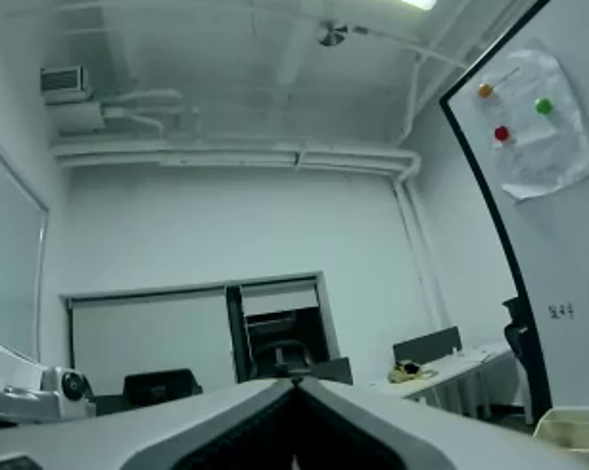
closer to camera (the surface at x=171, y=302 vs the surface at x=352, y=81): surface at x=171, y=302
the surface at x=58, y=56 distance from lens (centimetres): 171
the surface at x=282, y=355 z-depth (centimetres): 136
